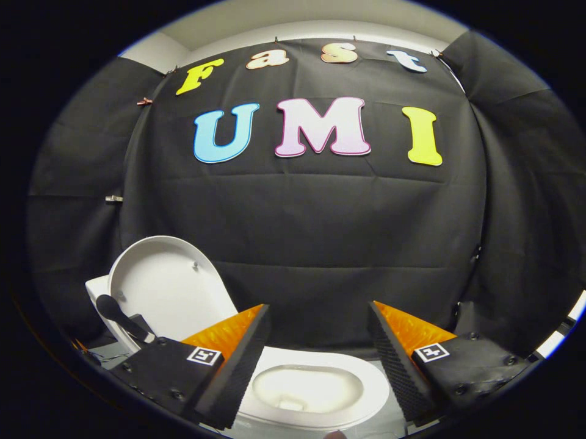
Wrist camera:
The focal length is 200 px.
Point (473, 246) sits 57.4 cm from the camera.
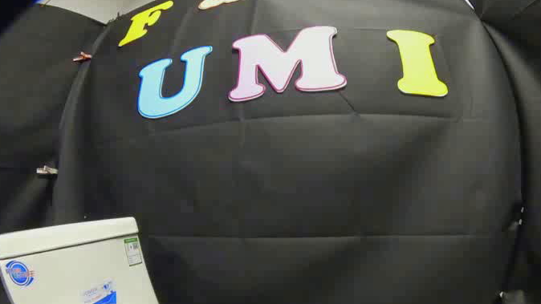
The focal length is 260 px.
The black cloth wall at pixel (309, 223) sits 67.1 cm from the camera.
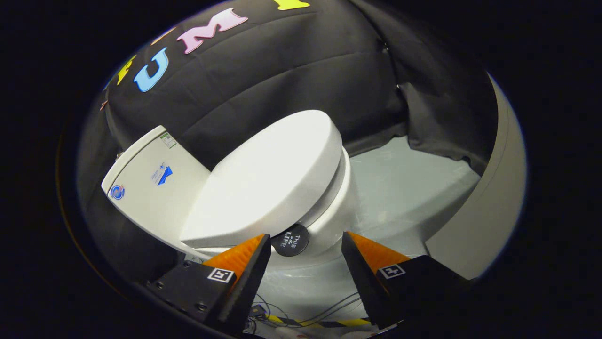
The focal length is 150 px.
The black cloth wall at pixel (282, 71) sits 52.6 cm from the camera.
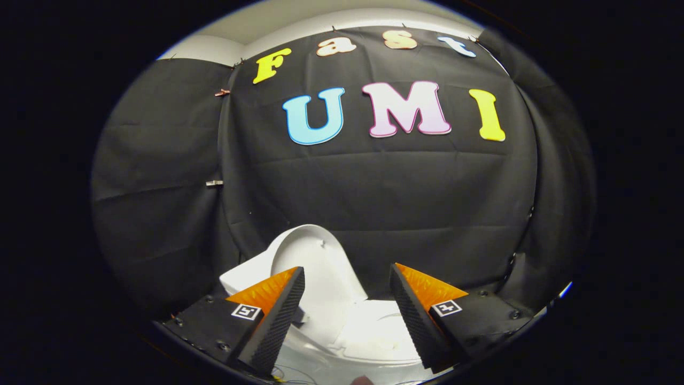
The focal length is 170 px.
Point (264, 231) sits 91.3 cm from the camera.
